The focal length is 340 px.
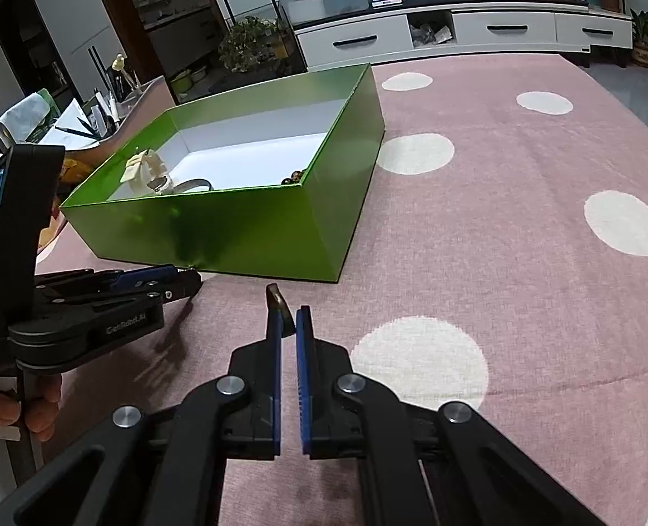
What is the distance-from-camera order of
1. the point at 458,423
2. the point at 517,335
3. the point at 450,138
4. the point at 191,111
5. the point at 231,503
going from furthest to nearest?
the point at 191,111
the point at 450,138
the point at 517,335
the point at 231,503
the point at 458,423

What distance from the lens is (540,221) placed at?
197 mm

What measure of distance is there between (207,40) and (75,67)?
5.148ft

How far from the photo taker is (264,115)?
0.356m

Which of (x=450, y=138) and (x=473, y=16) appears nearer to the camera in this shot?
(x=450, y=138)

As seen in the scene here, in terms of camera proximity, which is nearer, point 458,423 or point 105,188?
point 458,423

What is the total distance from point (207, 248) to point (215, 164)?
0.623ft

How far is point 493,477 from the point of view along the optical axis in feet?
0.191

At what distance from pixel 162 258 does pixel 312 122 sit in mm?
212

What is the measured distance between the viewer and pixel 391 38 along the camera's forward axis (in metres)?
1.459

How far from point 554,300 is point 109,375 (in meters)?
0.287

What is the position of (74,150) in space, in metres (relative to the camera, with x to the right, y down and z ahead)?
(-0.389, -0.168, 0.409)

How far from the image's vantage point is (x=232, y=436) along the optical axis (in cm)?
6.9

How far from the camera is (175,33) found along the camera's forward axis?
257.4cm

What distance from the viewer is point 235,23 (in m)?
1.744

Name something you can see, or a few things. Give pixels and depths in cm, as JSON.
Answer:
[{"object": "box", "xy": [251, 202], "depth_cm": 17.5}]

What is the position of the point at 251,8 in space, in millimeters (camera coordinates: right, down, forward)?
(-419, -1569, 1651)

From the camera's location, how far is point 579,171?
0.215m
